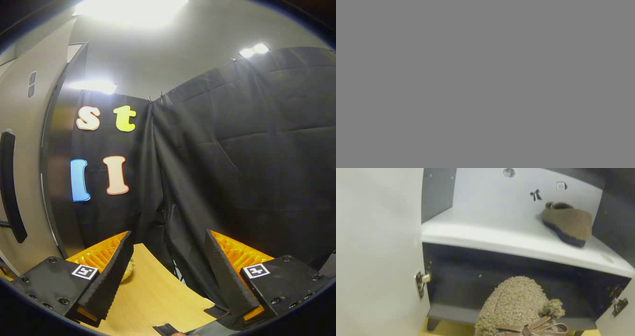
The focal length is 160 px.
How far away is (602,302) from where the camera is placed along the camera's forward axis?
1.109ft

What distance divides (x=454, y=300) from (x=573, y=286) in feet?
1.23

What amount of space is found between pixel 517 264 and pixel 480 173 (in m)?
0.35

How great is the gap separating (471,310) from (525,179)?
39.2cm

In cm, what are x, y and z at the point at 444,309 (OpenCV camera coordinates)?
(-8.8, 13.7, 29.7)

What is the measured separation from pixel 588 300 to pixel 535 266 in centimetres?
22.9

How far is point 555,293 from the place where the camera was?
394mm

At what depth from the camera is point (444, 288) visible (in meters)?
0.36

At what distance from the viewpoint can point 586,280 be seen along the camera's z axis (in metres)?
0.45

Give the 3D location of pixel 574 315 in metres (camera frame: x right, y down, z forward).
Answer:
(0.231, 0.175, 0.316)

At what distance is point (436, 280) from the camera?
38.3 centimetres

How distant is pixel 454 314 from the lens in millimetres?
288

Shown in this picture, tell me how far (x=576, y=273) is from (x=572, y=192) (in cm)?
33.4

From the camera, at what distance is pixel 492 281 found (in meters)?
0.41

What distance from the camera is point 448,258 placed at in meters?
0.48

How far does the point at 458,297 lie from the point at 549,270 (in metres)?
0.34

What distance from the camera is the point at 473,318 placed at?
28.6 cm

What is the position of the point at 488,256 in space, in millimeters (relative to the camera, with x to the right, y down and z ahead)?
(10, 14, 512)
